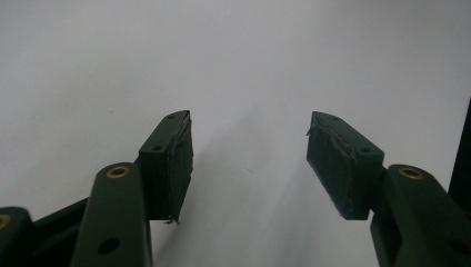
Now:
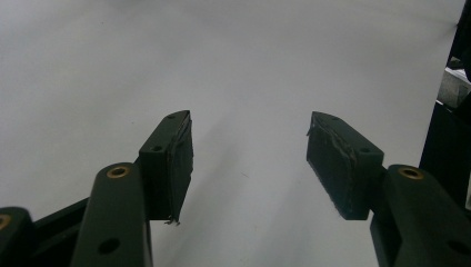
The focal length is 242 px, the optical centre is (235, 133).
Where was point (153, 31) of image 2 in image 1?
[135, 0]
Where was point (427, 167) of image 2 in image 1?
[467, 150]
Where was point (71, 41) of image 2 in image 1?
[36, 16]
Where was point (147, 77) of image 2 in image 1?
[128, 55]
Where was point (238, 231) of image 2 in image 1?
[241, 238]
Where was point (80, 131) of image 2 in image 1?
[49, 125]
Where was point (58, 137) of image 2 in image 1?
[22, 133]
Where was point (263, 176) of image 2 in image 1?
[270, 169]
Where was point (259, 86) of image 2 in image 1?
[263, 60]
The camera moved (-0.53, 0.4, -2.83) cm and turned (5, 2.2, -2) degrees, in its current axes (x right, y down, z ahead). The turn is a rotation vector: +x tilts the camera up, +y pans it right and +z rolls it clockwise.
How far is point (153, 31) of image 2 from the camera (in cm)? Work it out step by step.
Match in image 1: (135, 0)
Lens distortion: small
Without the rotation = (135, 0) rotated by (-5, -2.2, 2) degrees = (133, 21)
Parallax in x = 133 - 153 = -20 px
Pixels from centre = 133 - 235 = -102 px
Depth = (focal length × move right - pixels from centre × move ahead) / parallax = (242 × (-0.53) - (-102) × (-2.83)) / (-20) = (-128.26 - 288.66) / (-20) = -416.92 / (-20) = 20.8 cm
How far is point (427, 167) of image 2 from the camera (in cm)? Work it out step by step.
Match in image 1: (467, 150)
Lens distortion: small
Without the rotation = (467, 150) rotated by (-5, -2.2, 2) degrees = (451, 178)
Parallax in x = 451 - 427 = 24 px
Pixels from centre = 451 - 235 = 216 px
Depth = (focal length × move right - pixels from centre × move ahead) / parallax = (242 × (-0.53) - 216 × (-2.83)) / 24 = (-128.26 - (-611.28)) / 24 = 483.02 / 24 = 20.1 cm
